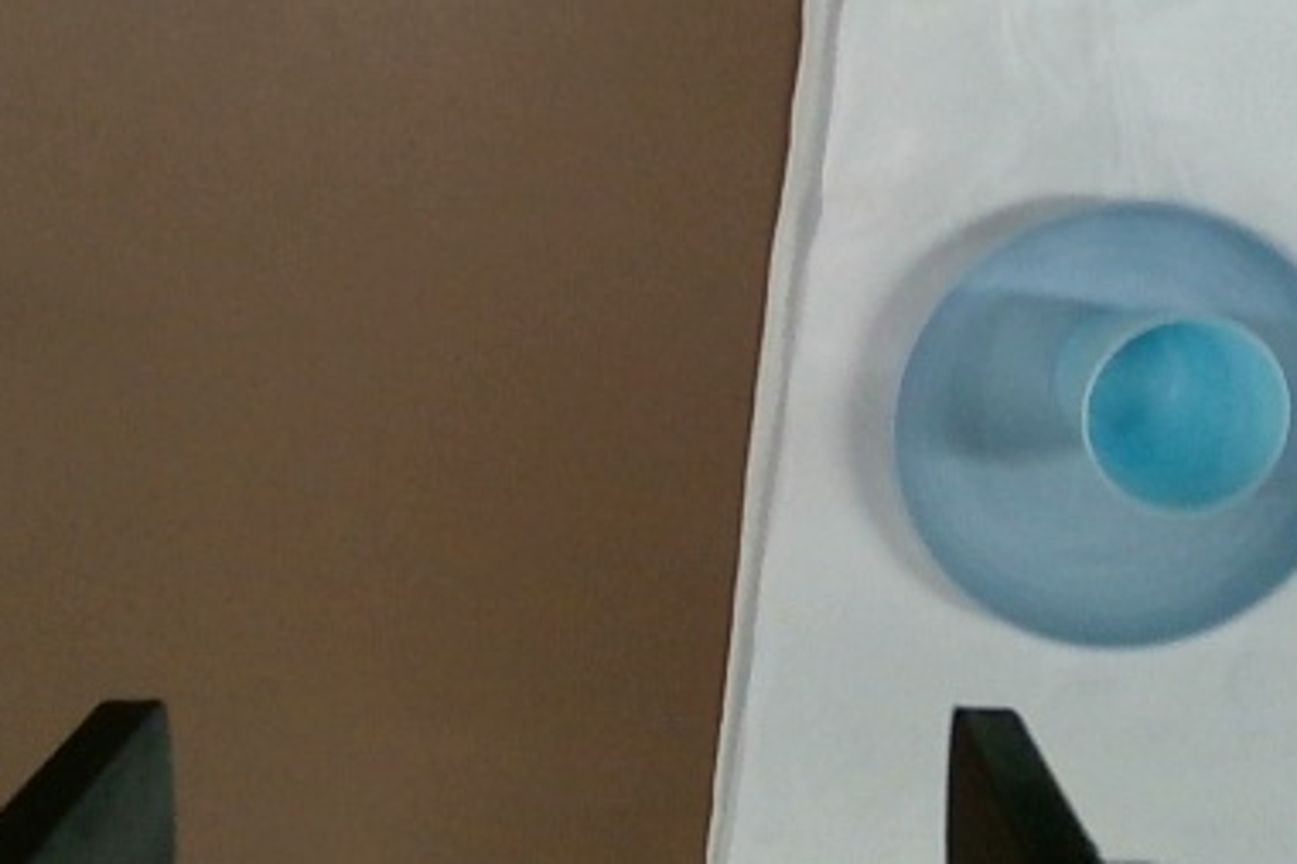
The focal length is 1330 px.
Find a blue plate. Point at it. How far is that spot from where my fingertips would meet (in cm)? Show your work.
Where the fingertips would meet: at (559, 785), depth: about 16.4 cm
Blue plate: at (1029, 527), depth: about 58.5 cm
Forward = object depth - fingertip depth = 58.5 - 16.4 = 42.1 cm
Right of the fingertips: about 18.1 cm
Down from the fingertips: about 4.5 cm
Total distance = sqrt(forward^2 + right^2 + down^2) = sqrt(42.1^2 + 18.1^2 + 4.5^2) = 46.0 cm
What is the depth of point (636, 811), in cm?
62.6
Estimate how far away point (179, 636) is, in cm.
62.4
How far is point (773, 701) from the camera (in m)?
0.61
